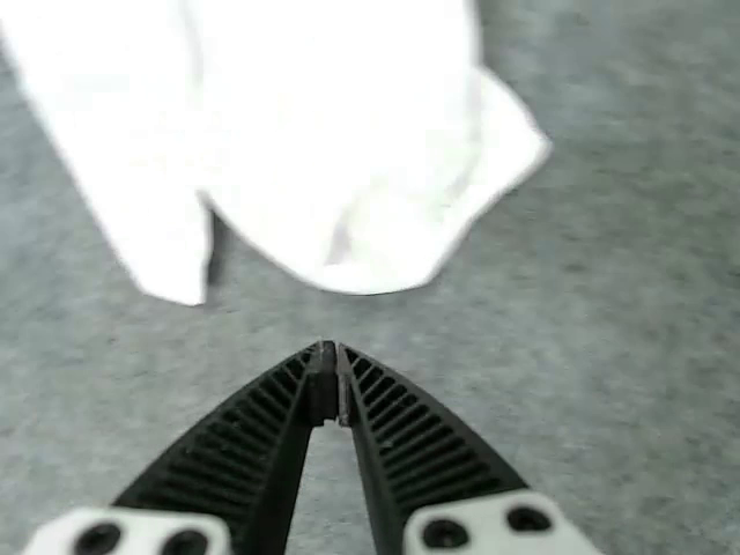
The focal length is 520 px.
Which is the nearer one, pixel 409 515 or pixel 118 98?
pixel 409 515

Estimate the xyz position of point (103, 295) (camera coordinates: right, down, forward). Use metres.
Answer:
(-0.115, 0.011, 0.240)

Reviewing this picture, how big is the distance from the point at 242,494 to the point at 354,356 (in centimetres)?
5.2

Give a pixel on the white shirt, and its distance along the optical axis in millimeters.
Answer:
(313,139), 220 millimeters

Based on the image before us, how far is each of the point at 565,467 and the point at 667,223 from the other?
12.3 centimetres

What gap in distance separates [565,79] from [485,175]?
0.048m

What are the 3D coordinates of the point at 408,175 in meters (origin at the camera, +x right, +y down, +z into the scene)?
(0.022, -0.041, 0.221)

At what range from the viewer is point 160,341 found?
24.5 cm

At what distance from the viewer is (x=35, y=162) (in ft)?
0.741

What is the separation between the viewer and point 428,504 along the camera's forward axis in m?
0.082

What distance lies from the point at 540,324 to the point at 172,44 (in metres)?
0.196

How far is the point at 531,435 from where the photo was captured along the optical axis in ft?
0.827

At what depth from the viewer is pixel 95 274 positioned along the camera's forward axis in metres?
0.238

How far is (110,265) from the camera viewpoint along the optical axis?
0.776 feet

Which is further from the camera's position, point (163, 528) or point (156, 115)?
point (156, 115)

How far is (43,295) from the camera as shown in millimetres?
241

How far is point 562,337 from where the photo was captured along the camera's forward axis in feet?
0.783
